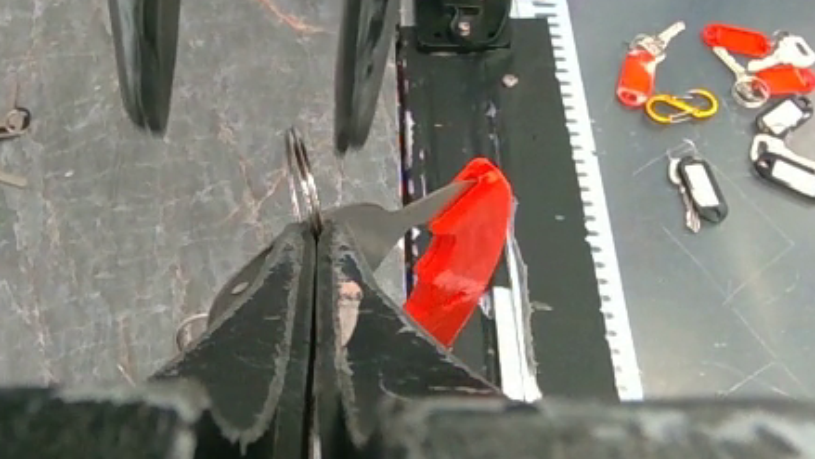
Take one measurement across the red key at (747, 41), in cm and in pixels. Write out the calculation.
Physical size ≈ 5.2 cm
Endpoints: (702, 33), (773, 47)
Size in the image = √((773 − 702)² + (47 − 33)²) = 72 px
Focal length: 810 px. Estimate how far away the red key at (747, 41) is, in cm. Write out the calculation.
Distance = focal length × physical size ÷ size in the image = 810 × 5.2 ÷ 72 = 58.5 cm
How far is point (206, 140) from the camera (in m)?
0.556
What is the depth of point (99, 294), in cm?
49.4
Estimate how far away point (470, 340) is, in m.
0.474
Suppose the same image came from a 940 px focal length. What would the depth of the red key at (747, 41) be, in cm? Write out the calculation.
Distance = focal length × physical size ÷ size in the image = 940 × 5.2 ÷ 72 = 67.9 cm
